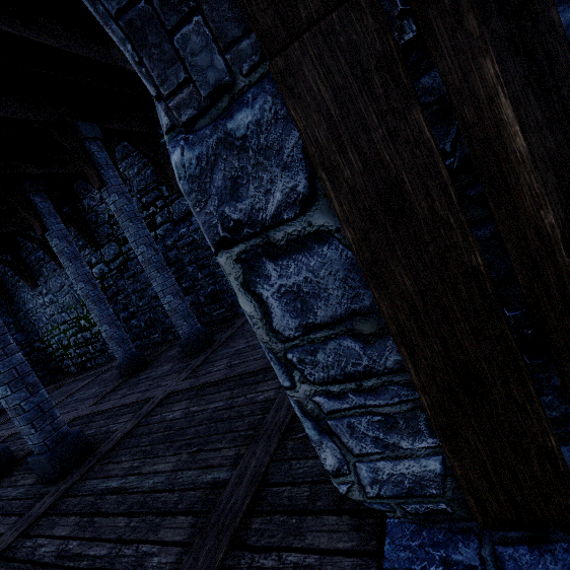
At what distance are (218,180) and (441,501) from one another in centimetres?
185

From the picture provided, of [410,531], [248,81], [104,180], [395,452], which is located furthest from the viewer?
[104,180]

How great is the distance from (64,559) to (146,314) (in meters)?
8.48

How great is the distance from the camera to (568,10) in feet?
2.91

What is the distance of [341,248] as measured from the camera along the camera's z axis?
1.35 meters

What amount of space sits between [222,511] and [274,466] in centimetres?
49

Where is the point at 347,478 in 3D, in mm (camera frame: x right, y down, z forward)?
(331, 1025, 1780)

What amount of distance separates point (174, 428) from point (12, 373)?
7.69ft

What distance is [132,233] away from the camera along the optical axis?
274 inches

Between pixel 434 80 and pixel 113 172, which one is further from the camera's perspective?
pixel 113 172

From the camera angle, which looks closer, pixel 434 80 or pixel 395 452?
pixel 434 80

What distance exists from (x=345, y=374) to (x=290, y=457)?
1.57m

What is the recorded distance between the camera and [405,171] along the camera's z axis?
3.79 ft

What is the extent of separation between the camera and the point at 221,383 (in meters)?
5.00

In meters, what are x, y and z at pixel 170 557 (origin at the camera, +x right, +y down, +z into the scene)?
(-0.80, 1.90, 2.35)

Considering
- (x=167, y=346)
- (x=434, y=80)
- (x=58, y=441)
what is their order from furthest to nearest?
(x=167, y=346), (x=58, y=441), (x=434, y=80)

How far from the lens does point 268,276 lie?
1522mm

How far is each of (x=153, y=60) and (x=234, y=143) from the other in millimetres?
486

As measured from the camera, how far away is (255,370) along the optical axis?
15.7 feet

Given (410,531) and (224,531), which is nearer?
(410,531)

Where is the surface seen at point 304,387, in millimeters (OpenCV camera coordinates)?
(99, 518, 1671)

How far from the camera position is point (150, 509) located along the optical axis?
2.95m

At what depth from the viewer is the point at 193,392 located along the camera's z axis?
5212mm
